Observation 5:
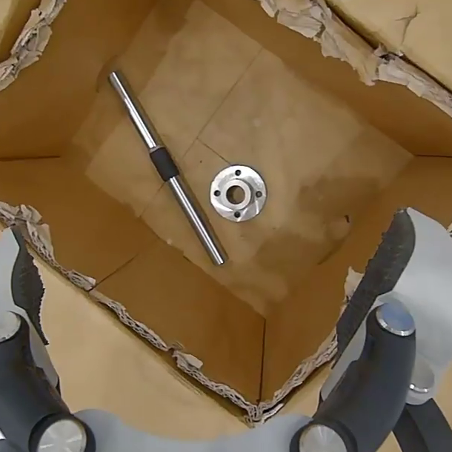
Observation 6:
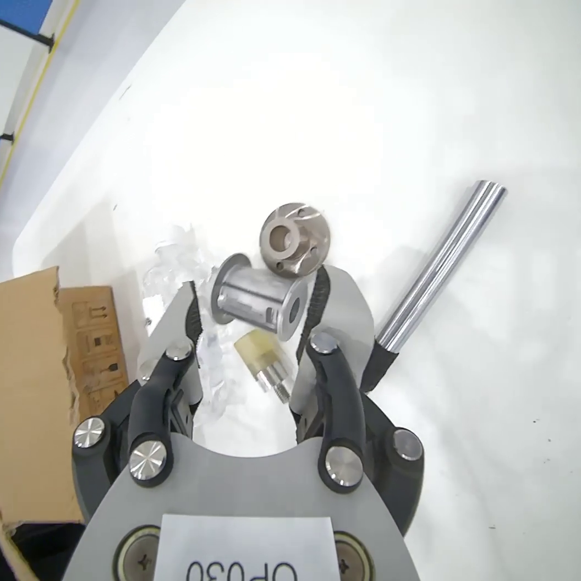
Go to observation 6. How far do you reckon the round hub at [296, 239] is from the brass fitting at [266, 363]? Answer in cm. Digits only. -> 9.7
